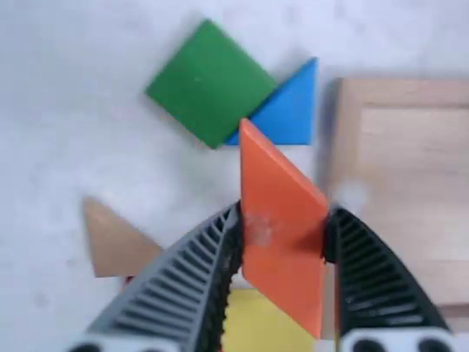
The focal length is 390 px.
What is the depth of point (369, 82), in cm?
15.5
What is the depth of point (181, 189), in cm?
16.5
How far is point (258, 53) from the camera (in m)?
0.153
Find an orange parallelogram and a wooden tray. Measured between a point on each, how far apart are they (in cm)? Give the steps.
Orange parallelogram: pixel (271, 173), depth: about 11.3 cm
Wooden tray: pixel (345, 142), depth: about 16.3 cm
Difference across the image: about 3.1 cm
Depth difference = 16.3 - 11.3 = 5.0 cm
Distance = sqrt(difference across the image^2 + depth difference^2) = sqrt(3.1^2 + 5.0^2) = 5.9 cm
